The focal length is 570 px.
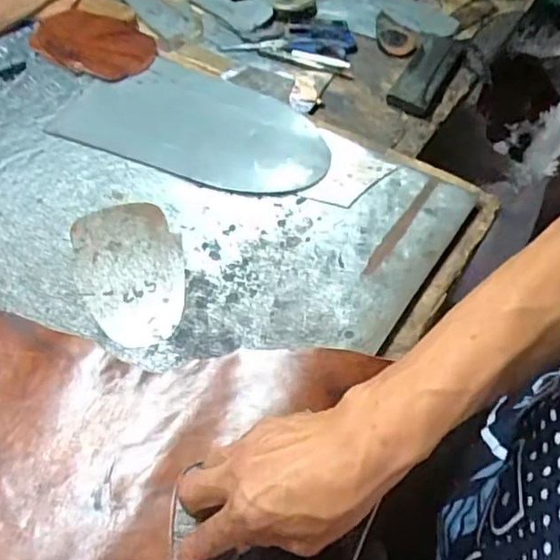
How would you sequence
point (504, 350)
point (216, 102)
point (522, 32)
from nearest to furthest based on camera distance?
point (504, 350), point (216, 102), point (522, 32)

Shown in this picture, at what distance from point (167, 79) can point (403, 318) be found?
40.1cm

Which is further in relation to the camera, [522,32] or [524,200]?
[524,200]

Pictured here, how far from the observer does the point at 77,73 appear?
2.243ft

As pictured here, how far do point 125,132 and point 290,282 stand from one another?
26.1 centimetres

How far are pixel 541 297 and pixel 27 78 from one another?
624 millimetres

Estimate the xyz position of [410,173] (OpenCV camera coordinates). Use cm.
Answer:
(13.3, -10.9, 58.6)

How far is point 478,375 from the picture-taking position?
0.327 meters

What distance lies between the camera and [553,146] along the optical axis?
100.3 cm

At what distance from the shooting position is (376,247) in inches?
21.49

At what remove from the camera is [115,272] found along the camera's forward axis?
52.7cm

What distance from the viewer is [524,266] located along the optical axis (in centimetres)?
34.8

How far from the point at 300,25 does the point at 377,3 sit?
0.491ft

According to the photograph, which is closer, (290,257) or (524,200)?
(290,257)

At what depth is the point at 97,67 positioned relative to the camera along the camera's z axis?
2.261ft

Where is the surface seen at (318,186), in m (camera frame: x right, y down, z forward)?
(0.039, -0.095, 0.587)

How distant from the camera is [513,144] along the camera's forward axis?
111.1 cm

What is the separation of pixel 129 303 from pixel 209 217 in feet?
0.385

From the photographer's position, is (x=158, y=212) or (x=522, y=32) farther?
(x=522, y=32)

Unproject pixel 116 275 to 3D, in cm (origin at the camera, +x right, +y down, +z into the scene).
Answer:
(-14.9, -0.4, 52.5)

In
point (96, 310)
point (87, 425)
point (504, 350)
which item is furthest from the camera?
point (96, 310)

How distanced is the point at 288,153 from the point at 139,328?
0.817ft

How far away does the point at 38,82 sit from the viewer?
26.74 inches
